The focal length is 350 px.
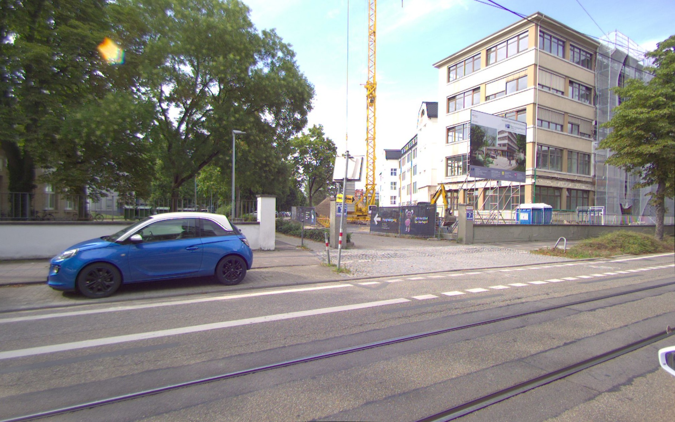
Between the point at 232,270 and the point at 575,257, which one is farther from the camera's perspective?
the point at 575,257

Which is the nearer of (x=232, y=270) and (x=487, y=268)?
(x=232, y=270)

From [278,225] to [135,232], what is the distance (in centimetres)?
1513

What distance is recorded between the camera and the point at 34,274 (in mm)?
7419

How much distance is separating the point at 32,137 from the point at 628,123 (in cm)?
2929

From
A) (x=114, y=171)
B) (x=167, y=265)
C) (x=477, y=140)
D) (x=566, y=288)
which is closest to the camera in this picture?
(x=167, y=265)

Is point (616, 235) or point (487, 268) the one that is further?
point (616, 235)

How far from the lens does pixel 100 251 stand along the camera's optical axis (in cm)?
614

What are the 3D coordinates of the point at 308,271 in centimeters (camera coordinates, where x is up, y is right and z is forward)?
(-140, -79, 872)

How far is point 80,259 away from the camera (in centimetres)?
595

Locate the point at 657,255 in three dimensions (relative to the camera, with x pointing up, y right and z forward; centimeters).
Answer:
(-165, 1292, 1410)

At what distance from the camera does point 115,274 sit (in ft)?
20.5

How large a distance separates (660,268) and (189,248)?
43.3ft

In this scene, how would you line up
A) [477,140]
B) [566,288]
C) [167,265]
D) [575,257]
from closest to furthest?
1. [167,265]
2. [566,288]
3. [575,257]
4. [477,140]

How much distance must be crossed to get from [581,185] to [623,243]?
28457 mm

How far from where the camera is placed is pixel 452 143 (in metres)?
44.4

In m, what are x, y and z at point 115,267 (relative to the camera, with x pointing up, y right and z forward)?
(-0.94, -4.08, 6.29)

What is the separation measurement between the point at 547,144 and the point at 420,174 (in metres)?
25.6

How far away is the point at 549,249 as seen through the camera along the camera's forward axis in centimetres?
1513

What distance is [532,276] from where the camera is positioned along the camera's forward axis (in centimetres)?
849

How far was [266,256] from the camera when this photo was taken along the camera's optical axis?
10.6 meters

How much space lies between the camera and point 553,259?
13.0 meters

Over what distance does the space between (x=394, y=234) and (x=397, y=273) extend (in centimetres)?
1255
